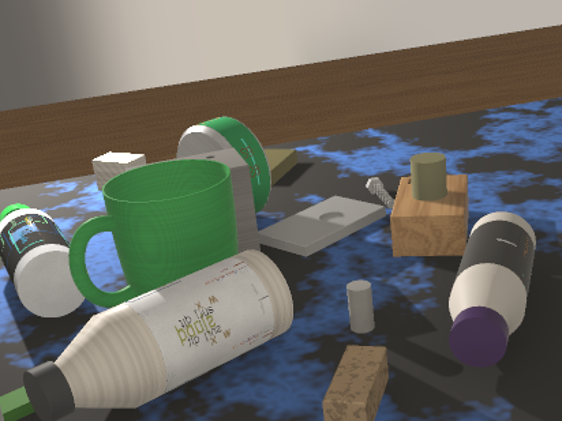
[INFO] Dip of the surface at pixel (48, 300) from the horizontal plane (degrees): 90
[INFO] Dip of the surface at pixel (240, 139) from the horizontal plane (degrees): 43
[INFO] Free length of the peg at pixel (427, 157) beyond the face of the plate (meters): 0.029
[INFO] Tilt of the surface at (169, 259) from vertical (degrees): 4
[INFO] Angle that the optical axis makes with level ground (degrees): 20
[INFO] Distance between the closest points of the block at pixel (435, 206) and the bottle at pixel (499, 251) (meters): 0.025
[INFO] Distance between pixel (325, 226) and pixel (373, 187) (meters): 0.091
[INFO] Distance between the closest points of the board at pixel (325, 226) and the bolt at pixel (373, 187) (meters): 0.006
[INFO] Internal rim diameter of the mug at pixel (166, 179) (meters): 0.080
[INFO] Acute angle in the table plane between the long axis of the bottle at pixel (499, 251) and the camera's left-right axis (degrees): 72
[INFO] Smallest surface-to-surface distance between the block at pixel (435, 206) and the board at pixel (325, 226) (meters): 0.014
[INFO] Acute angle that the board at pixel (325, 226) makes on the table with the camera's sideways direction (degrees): 45
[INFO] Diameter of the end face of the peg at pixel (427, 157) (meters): 0.026
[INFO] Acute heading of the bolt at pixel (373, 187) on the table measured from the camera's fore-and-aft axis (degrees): 7
